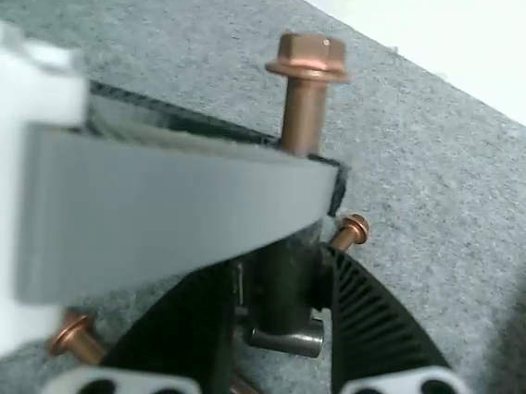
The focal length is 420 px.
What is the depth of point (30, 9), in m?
0.366
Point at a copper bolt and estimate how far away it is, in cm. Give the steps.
Position in the image: (353, 232)
Edges: (340, 227), (365, 240)
Size in pixels = sqrt((365 - 340)^2 + (240 - 227)^2) = 28 px
Real size ≈ 1.7 cm
Distance = focal length * real size / size in pixels = 420 * 1.7 / 28 = 25.5 cm
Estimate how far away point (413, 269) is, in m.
0.258
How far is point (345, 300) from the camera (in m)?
0.100
